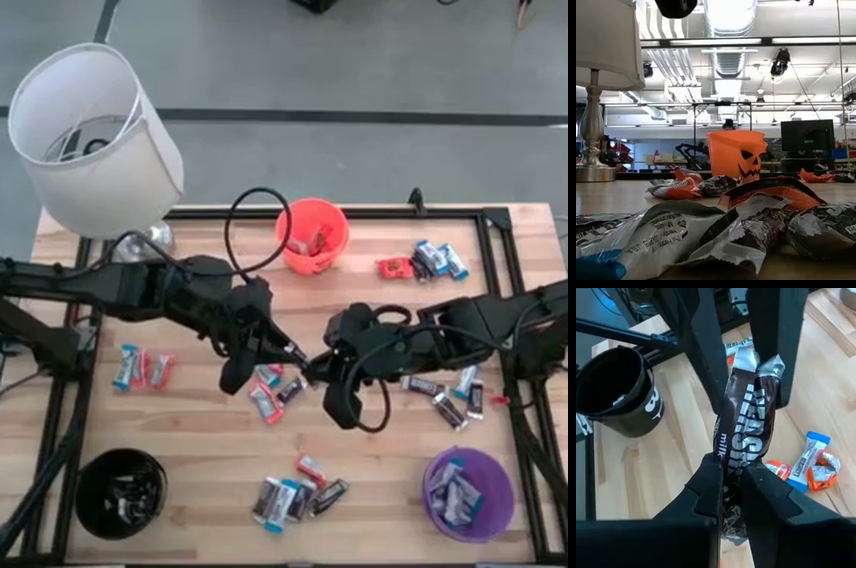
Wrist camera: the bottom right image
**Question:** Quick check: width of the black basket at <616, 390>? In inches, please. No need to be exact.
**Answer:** 6 in

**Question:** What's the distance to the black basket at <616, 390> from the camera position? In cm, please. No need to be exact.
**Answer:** 51 cm

